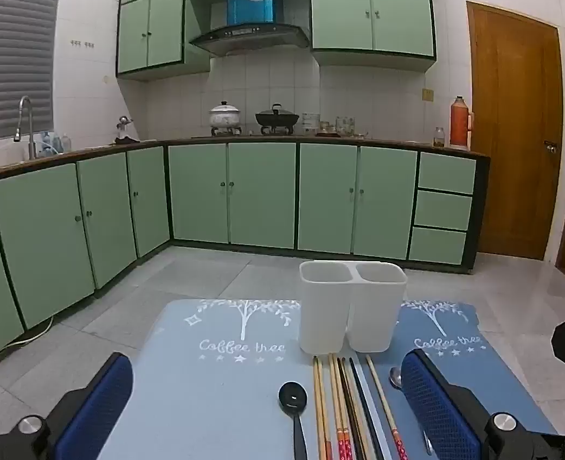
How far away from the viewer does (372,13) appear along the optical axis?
170.8cm

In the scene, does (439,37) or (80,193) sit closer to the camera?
(80,193)

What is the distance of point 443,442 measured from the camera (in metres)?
0.07

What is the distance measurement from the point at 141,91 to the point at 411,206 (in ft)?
7.82

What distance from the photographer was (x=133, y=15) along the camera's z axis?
6.693 ft

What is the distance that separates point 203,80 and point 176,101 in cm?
30.3

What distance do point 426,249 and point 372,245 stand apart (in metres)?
0.35

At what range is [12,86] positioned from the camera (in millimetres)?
1336

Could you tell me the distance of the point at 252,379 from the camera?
41.0 centimetres

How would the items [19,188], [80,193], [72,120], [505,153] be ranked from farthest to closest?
[505,153] → [72,120] → [80,193] → [19,188]

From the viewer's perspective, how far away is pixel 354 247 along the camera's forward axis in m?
2.08

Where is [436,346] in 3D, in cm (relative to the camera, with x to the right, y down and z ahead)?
(25.3, 18.4, 47.4)

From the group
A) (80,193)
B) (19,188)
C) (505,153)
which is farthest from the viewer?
(505,153)

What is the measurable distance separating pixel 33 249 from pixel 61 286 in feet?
0.84

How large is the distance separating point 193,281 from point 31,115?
1.39m

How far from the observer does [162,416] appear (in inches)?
13.07

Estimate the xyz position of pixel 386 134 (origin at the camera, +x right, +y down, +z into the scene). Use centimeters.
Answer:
(77.4, -71.4, 233.2)

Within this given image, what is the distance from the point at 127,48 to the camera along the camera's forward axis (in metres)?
2.13

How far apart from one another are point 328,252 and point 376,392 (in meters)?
1.76

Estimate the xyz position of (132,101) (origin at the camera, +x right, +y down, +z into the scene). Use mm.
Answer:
(-1262, -1117, 2485)

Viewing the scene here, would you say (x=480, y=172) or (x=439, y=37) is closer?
(x=480, y=172)

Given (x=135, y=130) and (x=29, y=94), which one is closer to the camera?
(x=29, y=94)

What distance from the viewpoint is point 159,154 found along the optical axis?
84.43 inches
